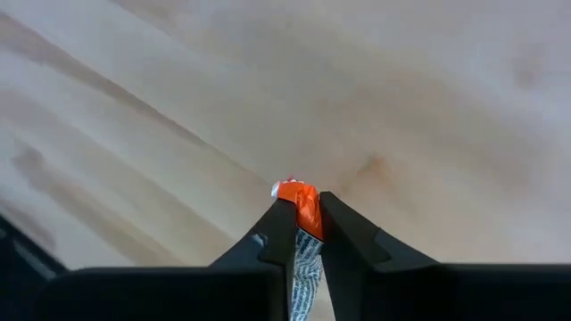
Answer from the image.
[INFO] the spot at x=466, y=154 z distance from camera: 11.8 cm
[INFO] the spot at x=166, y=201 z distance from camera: 18.7 cm
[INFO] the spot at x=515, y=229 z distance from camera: 11.9 cm
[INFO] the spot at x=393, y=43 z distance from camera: 11.6 cm
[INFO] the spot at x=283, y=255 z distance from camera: 6.2 cm
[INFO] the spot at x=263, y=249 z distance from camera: 6.4 cm
